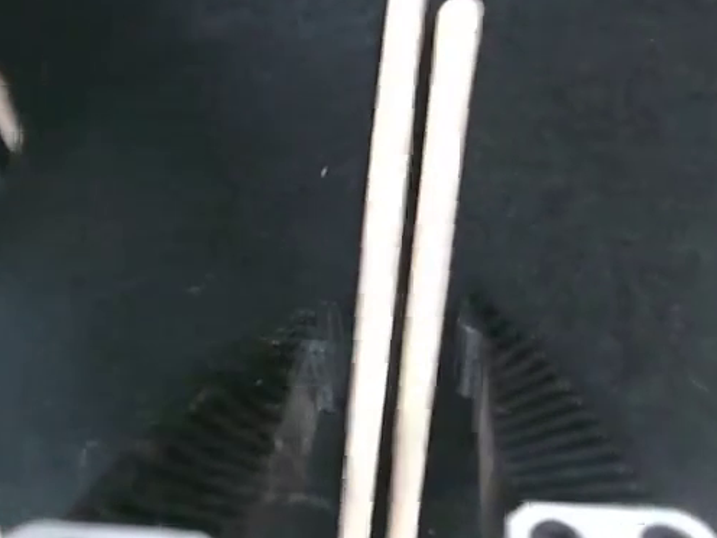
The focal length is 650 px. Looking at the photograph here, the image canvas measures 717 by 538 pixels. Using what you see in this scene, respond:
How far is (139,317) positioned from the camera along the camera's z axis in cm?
12.4

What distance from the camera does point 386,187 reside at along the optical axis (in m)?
0.111

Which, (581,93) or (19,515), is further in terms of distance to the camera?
(19,515)

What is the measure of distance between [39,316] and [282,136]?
58mm

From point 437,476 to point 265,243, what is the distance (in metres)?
0.061

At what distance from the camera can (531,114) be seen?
0.342 feet

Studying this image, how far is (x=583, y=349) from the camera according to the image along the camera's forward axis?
4.77 inches

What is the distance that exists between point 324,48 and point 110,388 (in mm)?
77

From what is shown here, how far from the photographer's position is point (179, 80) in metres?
0.106

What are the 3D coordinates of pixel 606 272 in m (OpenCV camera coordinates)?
(0.045, 0.001, 0.115)

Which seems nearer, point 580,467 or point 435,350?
point 580,467

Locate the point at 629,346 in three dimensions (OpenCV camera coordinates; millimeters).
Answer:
(51, 15, 120)

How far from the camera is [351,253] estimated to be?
11.6cm

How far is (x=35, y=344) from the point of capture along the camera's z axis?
5.06 inches

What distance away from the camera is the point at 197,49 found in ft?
0.341

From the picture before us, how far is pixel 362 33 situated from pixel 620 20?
0.132 feet

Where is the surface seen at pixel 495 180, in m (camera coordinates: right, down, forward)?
(0.023, -0.015, 0.109)

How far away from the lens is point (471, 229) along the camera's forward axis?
0.370 ft

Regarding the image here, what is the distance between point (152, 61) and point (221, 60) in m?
0.011

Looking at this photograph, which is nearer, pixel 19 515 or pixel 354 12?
pixel 354 12

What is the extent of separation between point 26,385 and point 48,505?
31 mm
